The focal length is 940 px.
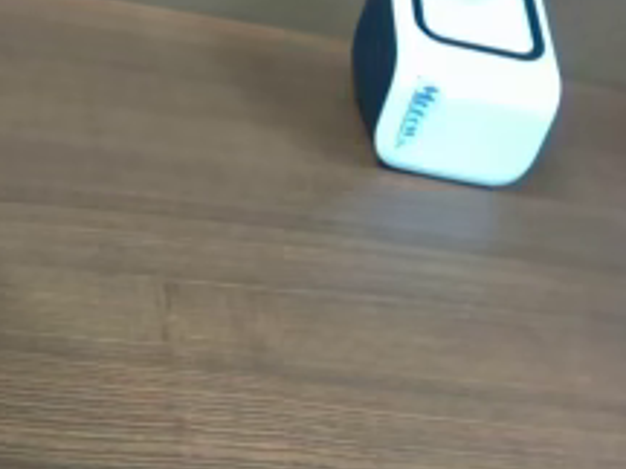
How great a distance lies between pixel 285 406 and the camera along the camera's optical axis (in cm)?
34.7

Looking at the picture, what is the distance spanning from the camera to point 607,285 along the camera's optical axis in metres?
0.50

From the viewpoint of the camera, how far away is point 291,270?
418mm

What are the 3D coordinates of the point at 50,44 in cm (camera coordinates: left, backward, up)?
(14.6, -52.0, 10.6)

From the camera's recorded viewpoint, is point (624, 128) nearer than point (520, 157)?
No

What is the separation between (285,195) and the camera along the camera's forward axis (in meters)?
0.47

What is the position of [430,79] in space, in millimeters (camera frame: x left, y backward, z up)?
(-54, -500, 75)

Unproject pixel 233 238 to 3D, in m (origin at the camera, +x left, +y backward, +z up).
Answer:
(0.036, -0.425, -0.002)

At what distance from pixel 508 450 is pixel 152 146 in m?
0.22

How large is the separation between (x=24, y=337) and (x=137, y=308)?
0.05m

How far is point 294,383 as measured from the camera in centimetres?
36.0

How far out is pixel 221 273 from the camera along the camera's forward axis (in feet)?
1.31

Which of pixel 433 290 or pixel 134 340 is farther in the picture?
pixel 433 290

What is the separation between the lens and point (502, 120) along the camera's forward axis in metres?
0.52

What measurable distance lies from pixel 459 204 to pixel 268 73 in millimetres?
140

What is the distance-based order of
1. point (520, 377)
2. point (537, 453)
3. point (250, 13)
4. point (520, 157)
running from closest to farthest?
point (537, 453), point (520, 377), point (520, 157), point (250, 13)

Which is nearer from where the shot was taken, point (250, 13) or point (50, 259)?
point (50, 259)

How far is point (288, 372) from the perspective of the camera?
0.36 m

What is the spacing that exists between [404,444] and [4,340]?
15.1 centimetres

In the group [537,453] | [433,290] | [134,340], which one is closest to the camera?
[134,340]

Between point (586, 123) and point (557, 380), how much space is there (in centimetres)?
28.0

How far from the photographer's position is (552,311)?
1.510 feet

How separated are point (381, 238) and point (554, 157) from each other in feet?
0.57
